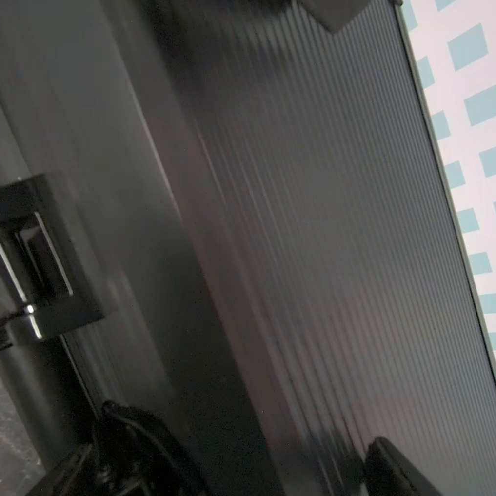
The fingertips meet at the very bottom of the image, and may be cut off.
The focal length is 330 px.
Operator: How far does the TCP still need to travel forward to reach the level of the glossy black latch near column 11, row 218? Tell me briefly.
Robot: 0.011 metres from the fingertips.
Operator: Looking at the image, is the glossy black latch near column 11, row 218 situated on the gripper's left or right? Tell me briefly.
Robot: Left, no doubt.
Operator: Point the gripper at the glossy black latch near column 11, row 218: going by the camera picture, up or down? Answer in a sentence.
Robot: Head up to aim at the glossy black latch near column 11, row 218.
